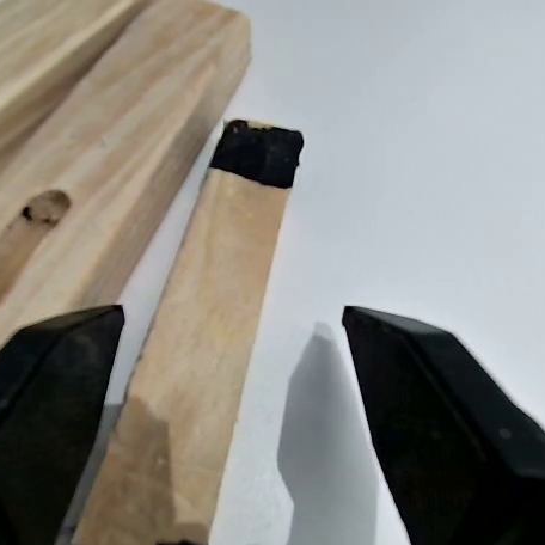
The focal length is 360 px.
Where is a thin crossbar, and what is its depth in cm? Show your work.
Position in the image: (216, 335)
Opposite edges: (147, 336), (249, 360)
Size in the image = sqrt((249 - 147)**2 + (360 - 336)**2) = 105 px
Physical size ~ 2.6 cm
Distance = focal length * physical size / size in the image = 360 * 2.6 / 105 = 8.9 cm
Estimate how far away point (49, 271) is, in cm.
9.5
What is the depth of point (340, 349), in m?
0.108
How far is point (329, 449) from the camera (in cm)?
9.6
